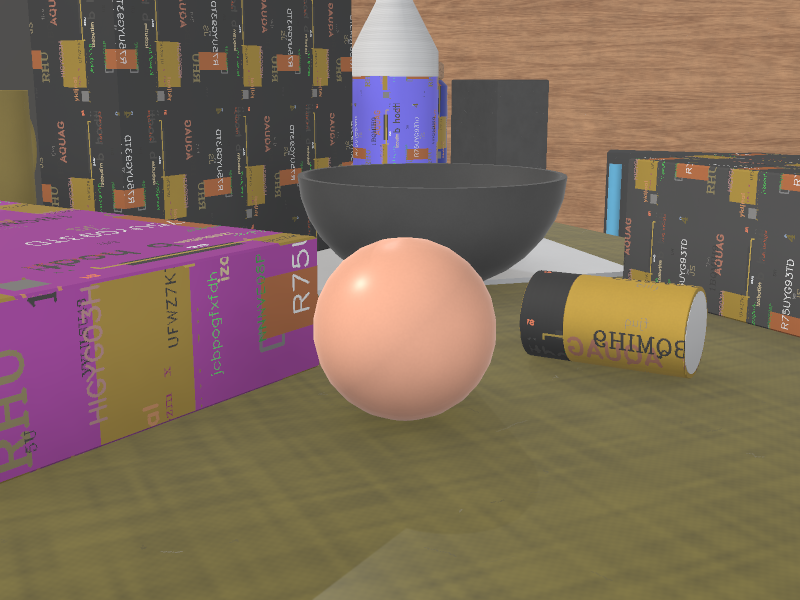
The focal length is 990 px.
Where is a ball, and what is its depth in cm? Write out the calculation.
Pixel: (404, 328)
Endpoints: (404, 237), (404, 420)
Span in pixels = 420 - 237 = 183 px
Physical span: about 5.5 cm
Depth = focal length * physical span / span in pixels = 990 * 5.5 / 183 = 29.8 cm
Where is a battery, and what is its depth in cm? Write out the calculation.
Pixel: (615, 322)
Endpoints: (520, 313), (705, 333)
Span in pixels = sqrt((705 - 520)^2 + (333 - 313)^2) = 186 px
Physical span: about 6.7 cm
Depth = focal length * physical span / span in pixels = 990 * 6.7 / 186 = 35.7 cm
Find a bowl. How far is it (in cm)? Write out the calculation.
Pixel: (436, 213)
Endpoints: (306, 211), (550, 226)
Span in pixels = sqrt((550 - 306)^2 + (226 - 211)^2) = 244 px
Physical span: about 12.1 cm
Depth = focal length * physical span / span in pixels = 990 * 12.1 / 244 = 49.1 cm
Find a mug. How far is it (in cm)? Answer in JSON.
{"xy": [17, 148], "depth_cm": 70.8}
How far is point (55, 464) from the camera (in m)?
0.275
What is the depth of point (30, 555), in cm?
22.2
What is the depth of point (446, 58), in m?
4.173
